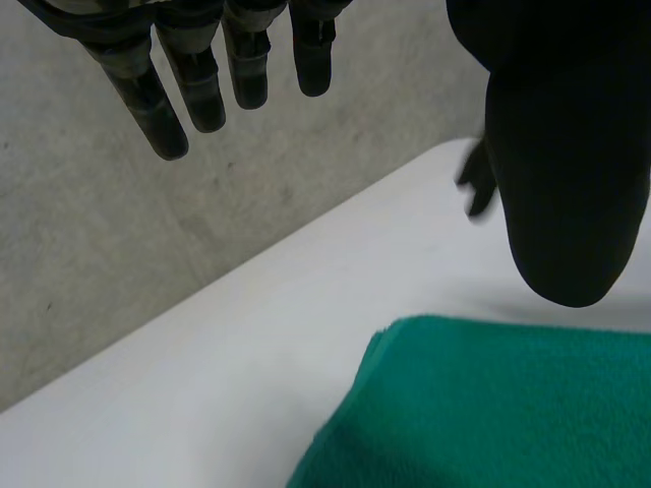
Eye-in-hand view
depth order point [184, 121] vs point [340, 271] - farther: point [184, 121]
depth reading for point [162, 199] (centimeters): 64.5
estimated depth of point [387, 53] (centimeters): 85.7
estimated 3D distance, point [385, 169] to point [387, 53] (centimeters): 24.7
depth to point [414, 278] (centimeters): 44.6
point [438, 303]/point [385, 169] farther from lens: point [385, 169]
